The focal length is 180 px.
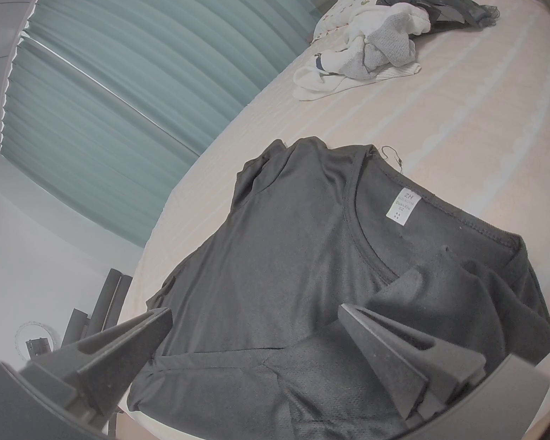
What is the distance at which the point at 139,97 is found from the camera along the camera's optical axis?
1069 millimetres

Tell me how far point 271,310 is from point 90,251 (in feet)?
8.47

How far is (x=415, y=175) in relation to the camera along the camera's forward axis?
15.4cm

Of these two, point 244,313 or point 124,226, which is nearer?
point 244,313

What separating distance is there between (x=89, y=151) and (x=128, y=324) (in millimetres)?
2196

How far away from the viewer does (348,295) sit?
0.462 ft

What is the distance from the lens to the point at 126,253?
6.293 ft

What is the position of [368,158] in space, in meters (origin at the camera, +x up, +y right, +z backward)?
(0.069, 0.109, -0.196)

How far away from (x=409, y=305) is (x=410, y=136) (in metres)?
0.18

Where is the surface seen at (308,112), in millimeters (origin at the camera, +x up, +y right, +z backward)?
(235, 80, -371)

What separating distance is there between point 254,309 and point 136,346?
15.4 cm

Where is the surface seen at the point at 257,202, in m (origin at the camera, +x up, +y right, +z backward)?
(0.029, -0.029, -0.306)

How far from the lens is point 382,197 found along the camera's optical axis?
6.64 inches

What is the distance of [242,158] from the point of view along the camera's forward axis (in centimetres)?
51.2

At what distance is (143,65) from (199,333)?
176.8 cm

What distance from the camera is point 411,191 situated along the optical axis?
14.8 cm

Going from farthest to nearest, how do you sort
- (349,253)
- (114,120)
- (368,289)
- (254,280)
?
1. (114,120)
2. (254,280)
3. (349,253)
4. (368,289)

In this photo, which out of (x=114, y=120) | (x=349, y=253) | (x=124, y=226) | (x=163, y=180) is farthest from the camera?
(x=124, y=226)

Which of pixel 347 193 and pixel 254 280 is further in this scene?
pixel 254 280

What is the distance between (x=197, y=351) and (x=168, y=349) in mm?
107

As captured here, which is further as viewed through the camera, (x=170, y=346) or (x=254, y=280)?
(x=170, y=346)

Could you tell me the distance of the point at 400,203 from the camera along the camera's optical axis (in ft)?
0.50

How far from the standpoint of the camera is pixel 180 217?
2.161ft
